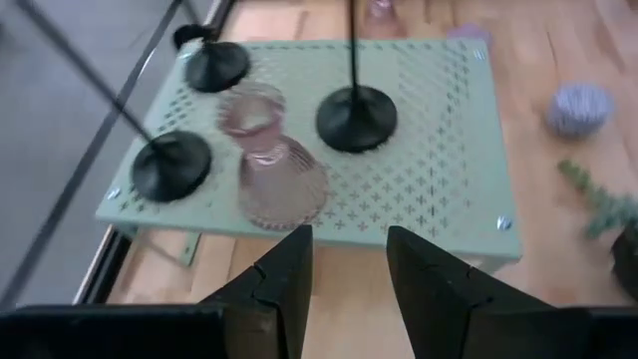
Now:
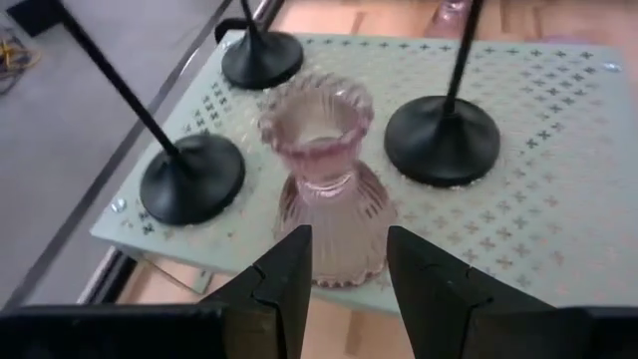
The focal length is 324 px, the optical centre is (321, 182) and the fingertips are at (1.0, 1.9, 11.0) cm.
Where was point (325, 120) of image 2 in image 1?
[260, 114]
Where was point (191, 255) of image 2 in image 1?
[178, 222]
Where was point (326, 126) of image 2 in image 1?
[261, 118]
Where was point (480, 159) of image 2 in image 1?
[383, 130]
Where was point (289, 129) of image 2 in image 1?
[238, 122]
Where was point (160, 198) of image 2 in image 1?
[149, 183]
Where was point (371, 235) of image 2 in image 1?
[303, 188]
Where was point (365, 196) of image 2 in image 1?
[295, 162]
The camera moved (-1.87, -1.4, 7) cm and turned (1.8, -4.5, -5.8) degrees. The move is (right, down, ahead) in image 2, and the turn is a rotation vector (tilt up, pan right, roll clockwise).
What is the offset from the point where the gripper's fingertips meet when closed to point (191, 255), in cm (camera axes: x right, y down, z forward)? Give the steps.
Match in image 1: (178, 222)
Lens distortion: small
With the camera's turn undone = (178, 222) rotated by (-1.8, 4.5, 5.8) degrees = (203, 218)
Parallax in y = 218 - 255 = -37 px
Pixels from centre = 218 - 182 = 36 px
Depth = (focal length * move down - pixels from centre * move ahead) / parallax = (324 * (-1.4) - 36 * 7) / (-37) = (-453.6 - 252) / (-37) = -705.6 / (-37) = 19.1 cm
Right of the camera = (x - centre x) * depth / focal length = (191 - 321) * 19.1 / 324 = -7.7 cm
Down from the camera = (y - centre y) * depth / focal length = (255 - 182) * 19.1 / 324 = 4.3 cm
Offset = (right, down, depth) - fingertips = (-7.7, 4.3, 19.1) - (1.0, 1.9, 11.0) = (-8.7, 2.4, 8.1) cm
Between the fingers? no
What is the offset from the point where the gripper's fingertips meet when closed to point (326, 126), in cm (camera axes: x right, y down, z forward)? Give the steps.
Match in image 1: (261, 118)
Lens distortion: small
With the camera's turn undone = (261, 118) rotated by (-1.8, 4.5, 5.8) degrees = (293, 125)
Parallax in x = 293 - 326 = -33 px
Pixels from centre = 293 - 321 = -28 px
Depth = (focal length * move right - pixels from centre * move ahead) / parallax = (324 * (-1.87) - (-28) * 7) / (-33) = (-605.88 - (-196)) / (-33) = -409.88 / (-33) = 12.4 cm
Right of the camera = (x - centre x) * depth / focal length = (326 - 321) * 12.4 / 324 = 0.2 cm
Down from the camera = (y - centre y) * depth / focal length = (126 - 182) * 12.4 / 324 = -2.1 cm
Offset = (right, down, depth) - fingertips = (0.2, -2.1, 12.4) - (1.0, 1.9, 11.0) = (-0.8, -4.0, 1.4) cm
Between the fingers? no
